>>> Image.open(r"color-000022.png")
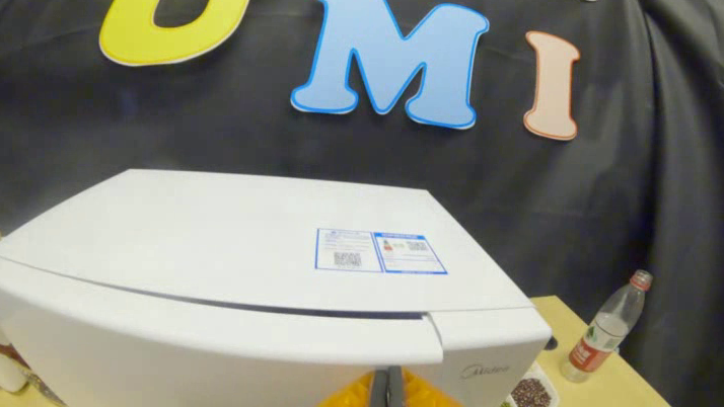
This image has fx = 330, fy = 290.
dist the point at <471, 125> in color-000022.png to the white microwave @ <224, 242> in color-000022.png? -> Around 20.8 in.
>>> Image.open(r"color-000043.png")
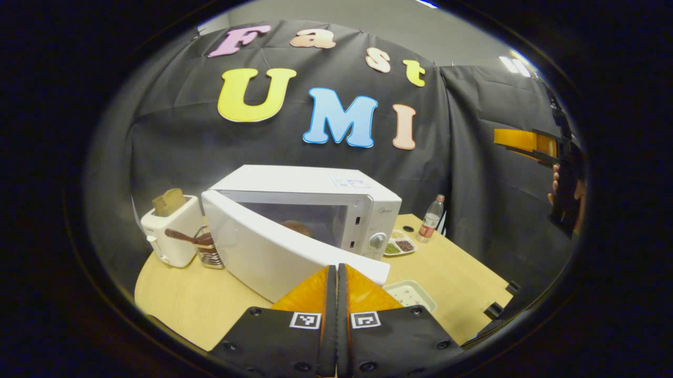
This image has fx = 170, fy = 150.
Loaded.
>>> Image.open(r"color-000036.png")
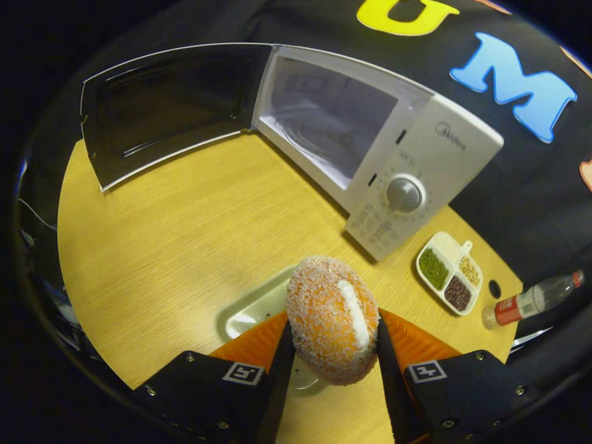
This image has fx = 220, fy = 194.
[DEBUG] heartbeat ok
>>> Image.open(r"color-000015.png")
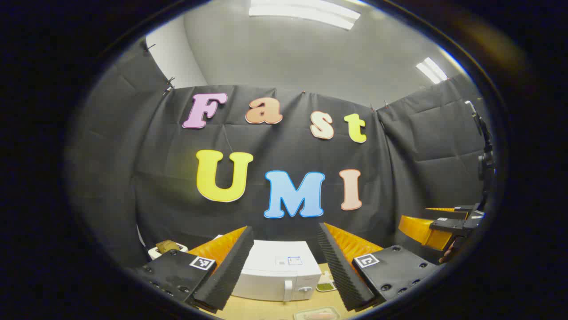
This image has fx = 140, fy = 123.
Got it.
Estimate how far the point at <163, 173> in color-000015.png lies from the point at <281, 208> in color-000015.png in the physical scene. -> Around 30.2 in.
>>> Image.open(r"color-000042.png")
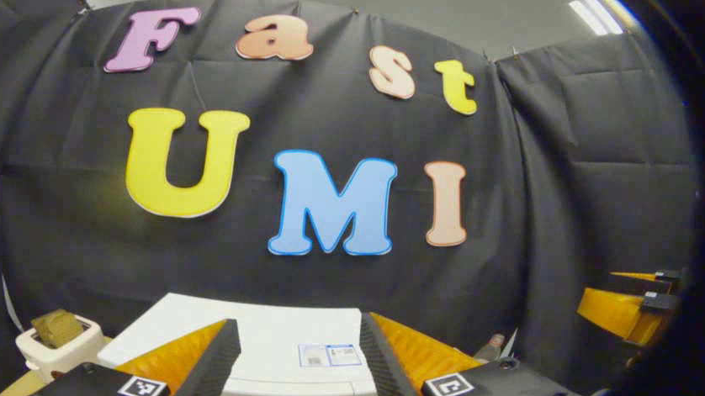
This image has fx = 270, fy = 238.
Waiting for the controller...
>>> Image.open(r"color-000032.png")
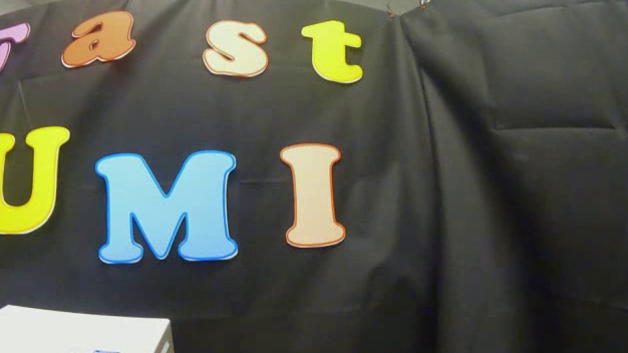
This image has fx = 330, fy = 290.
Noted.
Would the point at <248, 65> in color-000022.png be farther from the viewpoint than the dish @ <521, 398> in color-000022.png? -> Yes.
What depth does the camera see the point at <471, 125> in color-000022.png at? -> Around 23.5 in.
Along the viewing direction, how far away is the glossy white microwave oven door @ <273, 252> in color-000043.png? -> Around 6.9 in.
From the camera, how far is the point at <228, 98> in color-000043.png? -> Around 19.5 in.
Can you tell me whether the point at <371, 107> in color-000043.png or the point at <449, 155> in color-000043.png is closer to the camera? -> The point at <371, 107> in color-000043.png.
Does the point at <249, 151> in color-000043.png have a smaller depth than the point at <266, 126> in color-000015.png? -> Yes.
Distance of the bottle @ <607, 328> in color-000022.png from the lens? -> Around 13.4 in.
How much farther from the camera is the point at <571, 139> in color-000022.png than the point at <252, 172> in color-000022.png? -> Around 3.8 in.
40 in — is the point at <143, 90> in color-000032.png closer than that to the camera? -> Yes.
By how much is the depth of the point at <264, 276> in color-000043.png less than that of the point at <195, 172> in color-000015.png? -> 19.4 in.
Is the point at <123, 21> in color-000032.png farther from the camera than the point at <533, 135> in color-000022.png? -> Yes.
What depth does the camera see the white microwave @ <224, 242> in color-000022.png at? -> Around 8.9 in.
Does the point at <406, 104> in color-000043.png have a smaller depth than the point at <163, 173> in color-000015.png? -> No.
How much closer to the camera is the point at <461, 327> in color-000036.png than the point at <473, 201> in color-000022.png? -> 16.0 in.
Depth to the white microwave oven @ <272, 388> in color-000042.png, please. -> Around 9.7 in.
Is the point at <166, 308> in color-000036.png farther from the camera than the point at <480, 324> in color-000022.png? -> Yes.
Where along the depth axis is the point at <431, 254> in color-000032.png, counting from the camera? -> Around 29.7 in.
